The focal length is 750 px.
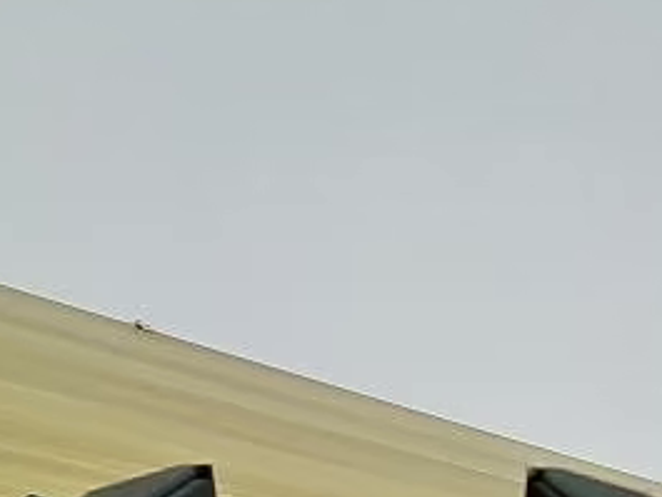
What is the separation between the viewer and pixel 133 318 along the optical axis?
78.9 centimetres

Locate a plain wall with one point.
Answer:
(405, 63)

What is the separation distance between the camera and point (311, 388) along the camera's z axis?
0.776 metres

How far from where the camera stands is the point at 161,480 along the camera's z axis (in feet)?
0.289

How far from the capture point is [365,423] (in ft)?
2.315

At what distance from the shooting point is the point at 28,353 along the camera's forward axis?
537 mm

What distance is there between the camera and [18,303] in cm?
67.1

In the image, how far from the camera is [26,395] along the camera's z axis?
459 mm

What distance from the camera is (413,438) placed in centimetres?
71.0

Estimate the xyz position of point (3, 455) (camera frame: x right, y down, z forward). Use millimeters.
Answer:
(-163, 102, 366)
